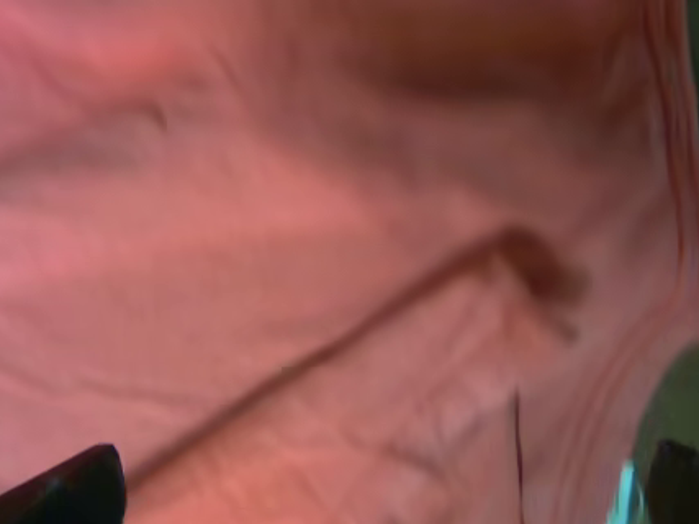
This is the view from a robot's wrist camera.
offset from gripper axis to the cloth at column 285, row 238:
left by 0.04 m; up by 0.01 m
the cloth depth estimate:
0.19 m
